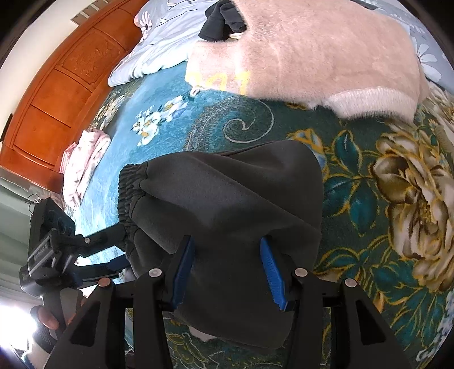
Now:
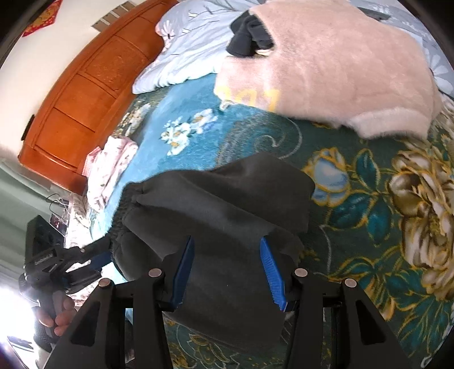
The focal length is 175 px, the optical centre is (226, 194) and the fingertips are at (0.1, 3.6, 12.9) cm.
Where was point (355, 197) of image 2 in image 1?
[334, 181]
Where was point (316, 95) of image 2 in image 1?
[291, 75]
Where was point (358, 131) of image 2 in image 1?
[336, 111]
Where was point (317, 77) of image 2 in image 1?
[291, 57]
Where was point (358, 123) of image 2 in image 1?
[336, 103]
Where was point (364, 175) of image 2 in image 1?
[344, 158]
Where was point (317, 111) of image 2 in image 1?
[290, 91]
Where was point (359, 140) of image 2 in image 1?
[338, 120]
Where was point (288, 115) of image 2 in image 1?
[259, 96]
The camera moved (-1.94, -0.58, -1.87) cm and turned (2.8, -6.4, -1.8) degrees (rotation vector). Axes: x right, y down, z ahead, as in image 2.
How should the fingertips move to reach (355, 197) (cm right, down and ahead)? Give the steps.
Match in image 1: (334, 181)
Lens distortion: too large to triangulate
Depth ≈ 17.3 cm
Right of the camera ≈ 16.0 cm
Down from the camera ≈ 0.3 cm
Offset = (right, down, depth) - fingertips = (16.0, 0.3, 17.3) - (0.1, 3.6, 12.9) = (15.9, -3.3, 4.4) cm
Would the fingertips close on that exact spot? no
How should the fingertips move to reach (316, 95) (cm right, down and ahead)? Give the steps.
Match in image 1: (291, 75)
Lens distortion: too large to triangulate
Depth ≈ 20.5 cm
Right of the camera ≈ 13.6 cm
Down from the camera ≈ -14.9 cm
Offset = (right, down, depth) - fingertips = (13.6, -14.9, 20.5) - (0.1, 3.6, 12.9) = (13.5, -18.5, 7.6) cm
Would the fingertips close on that exact spot? no
